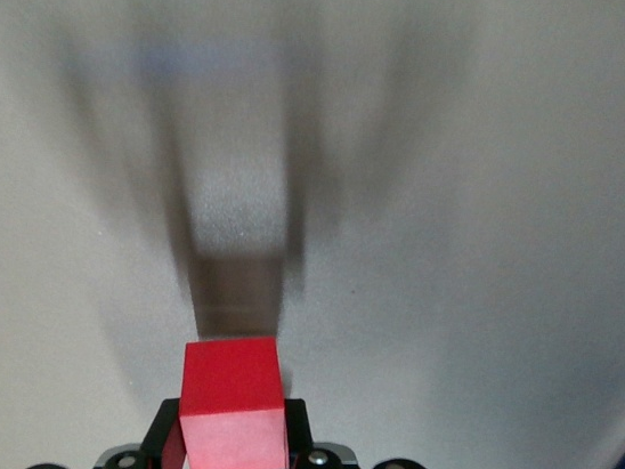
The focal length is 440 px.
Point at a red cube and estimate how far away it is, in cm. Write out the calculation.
Location: (233, 402)
Edge pixels: (179, 410), (283, 403)
Span in pixels = sqrt((283 - 179)^2 + (410 - 403)^2) = 104 px
Real span: about 3.4 cm
Depth = focal length * real span / span in pixels = 440 * 3.4 / 104 = 14.4 cm
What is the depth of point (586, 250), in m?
0.177
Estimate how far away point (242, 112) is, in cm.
14.4
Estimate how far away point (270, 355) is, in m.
0.161
